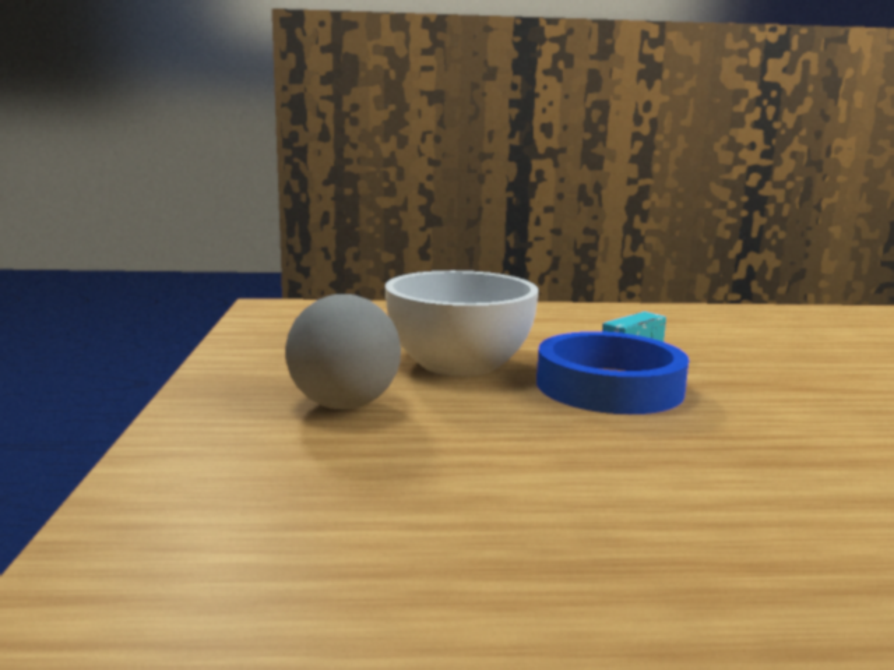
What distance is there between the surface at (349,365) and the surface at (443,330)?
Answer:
Around 8.3 cm.
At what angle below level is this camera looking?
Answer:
Around 16 deg.
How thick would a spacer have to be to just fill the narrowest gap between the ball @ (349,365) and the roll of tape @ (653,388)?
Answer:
Around 9.1 cm.
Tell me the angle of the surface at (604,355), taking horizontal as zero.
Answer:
Around 90 deg.
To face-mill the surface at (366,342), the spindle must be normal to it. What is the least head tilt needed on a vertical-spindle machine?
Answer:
Around 65 deg.
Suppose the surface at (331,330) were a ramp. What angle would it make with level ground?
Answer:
Around 52 deg.
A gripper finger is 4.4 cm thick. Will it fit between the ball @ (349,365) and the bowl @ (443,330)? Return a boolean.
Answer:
False
